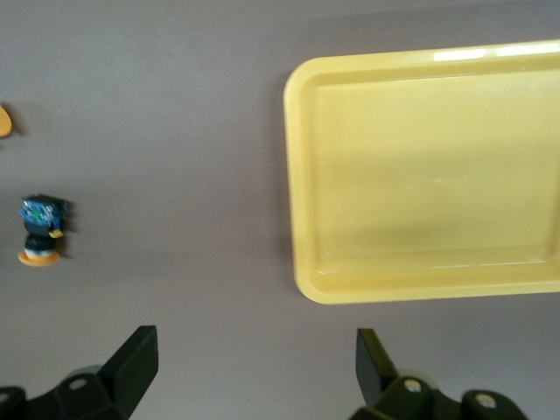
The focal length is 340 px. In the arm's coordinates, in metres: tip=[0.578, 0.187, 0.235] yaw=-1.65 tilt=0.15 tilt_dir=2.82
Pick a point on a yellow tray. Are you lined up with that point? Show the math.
Yellow tray: at (424, 152)
Going straight down, the gripper lands at: (277, 210)
Gap right in the image ≈ 0.162 m
Gap up in the image ≈ 0.065 m
Image right, in the arm's axes = (cos(yaw), sin(yaw)) = (cos(-1.65), sin(-1.65)) = (-0.079, -0.997)
Image up, in the arm's axes = (-sin(yaw), cos(yaw)) = (0.997, -0.079)
Move = gap right * image right + gap up * image up = 0.162 * (-0.079, -0.997) + 0.065 * (0.997, -0.079) = (0.052, -0.167) m
Target = tip + move = (0.578, 0.187) + (0.052, -0.167) = (0.630, 0.020) m
Distance to move = sqrt(0.052^2 + (-0.167)^2) = 0.175 m
Lined up (within 0.02 m)? 0.175 >= 0.02, so no
